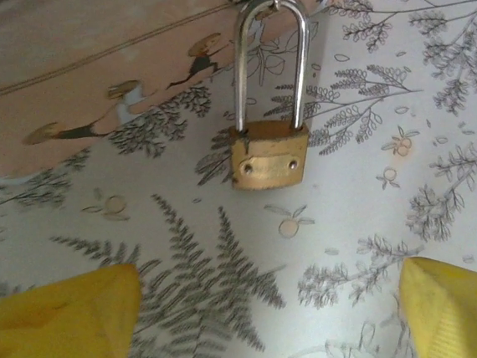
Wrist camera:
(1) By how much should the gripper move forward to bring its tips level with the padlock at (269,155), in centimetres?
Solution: 4.1 centimetres
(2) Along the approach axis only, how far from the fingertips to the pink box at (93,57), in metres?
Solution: 0.014 metres
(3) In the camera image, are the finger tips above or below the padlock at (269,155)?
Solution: below
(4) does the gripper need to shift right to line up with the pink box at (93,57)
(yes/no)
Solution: no
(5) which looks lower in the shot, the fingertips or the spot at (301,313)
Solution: the spot at (301,313)
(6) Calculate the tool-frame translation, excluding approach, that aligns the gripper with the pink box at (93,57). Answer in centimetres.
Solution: left: 4.4 centimetres / up: 5.9 centimetres
